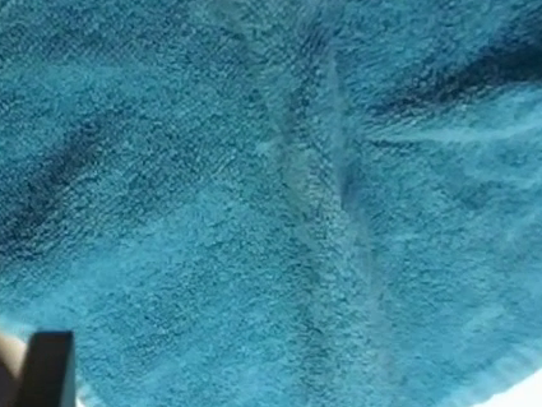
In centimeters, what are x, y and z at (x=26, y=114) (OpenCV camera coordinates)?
(-9.0, -3.3, 33.8)

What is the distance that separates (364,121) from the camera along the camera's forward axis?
35.0 cm

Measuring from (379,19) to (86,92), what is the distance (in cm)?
10.7

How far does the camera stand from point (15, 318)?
0.37 meters

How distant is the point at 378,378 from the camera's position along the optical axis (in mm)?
397

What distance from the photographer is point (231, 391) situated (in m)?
0.40

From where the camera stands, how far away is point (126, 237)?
0.36m

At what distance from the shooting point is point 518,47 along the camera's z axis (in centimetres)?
34.5

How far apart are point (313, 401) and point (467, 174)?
11.5 cm

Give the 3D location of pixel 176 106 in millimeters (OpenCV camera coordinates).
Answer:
(-35, -35, 343)

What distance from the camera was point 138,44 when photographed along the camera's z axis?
1.088 ft

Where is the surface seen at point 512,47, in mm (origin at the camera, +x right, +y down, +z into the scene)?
(83, -54, 345)

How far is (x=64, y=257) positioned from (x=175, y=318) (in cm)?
5.3

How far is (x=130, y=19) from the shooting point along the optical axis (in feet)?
1.07

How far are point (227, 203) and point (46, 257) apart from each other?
0.07 m

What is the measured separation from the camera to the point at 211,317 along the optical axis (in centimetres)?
38.1

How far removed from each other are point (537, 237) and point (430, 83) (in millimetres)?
83
